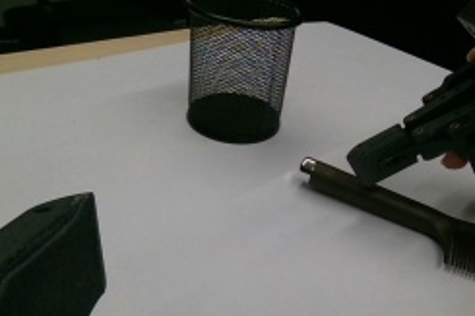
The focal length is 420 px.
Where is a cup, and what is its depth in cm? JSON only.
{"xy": [229, 95], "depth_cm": 32.6}
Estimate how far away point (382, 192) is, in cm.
29.8
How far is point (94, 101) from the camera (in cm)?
37.1
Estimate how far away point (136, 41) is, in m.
0.545
